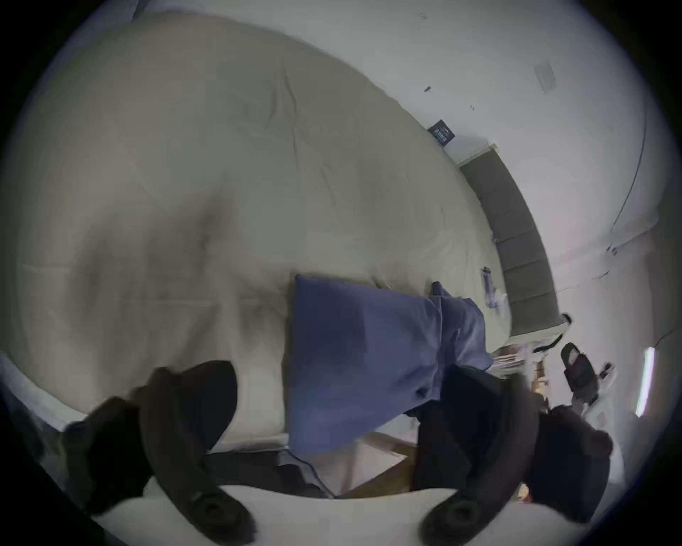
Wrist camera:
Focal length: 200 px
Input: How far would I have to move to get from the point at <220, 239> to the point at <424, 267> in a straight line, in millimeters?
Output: 280 mm
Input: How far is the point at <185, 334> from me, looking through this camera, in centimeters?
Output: 9.3 cm
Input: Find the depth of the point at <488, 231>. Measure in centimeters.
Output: 84.5 cm
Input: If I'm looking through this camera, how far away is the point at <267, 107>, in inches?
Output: 7.2 in
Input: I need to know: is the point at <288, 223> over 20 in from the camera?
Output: no
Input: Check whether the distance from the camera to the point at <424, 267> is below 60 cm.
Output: yes
